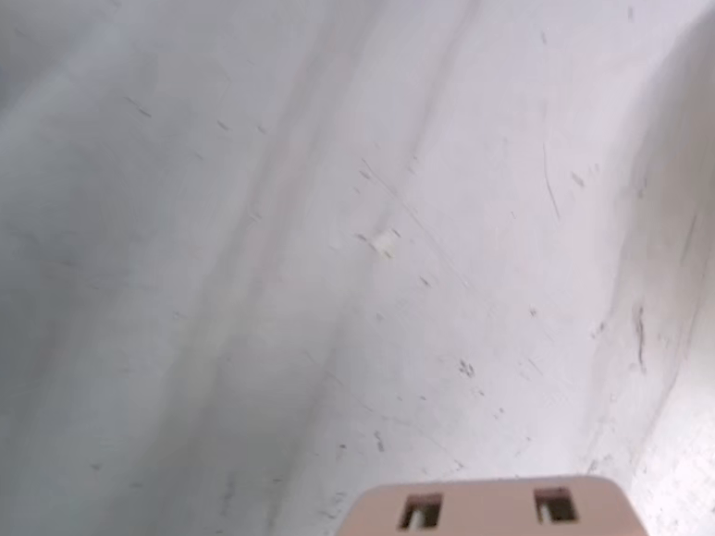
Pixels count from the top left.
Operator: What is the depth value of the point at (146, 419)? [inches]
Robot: 8.0 in
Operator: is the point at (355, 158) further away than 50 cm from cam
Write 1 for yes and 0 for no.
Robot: 0
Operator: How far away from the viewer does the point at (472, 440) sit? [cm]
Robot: 18.9 cm
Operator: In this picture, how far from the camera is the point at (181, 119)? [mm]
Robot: 213 mm
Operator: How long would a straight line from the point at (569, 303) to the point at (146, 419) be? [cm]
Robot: 13.5 cm
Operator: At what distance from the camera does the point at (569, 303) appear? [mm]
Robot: 190 mm
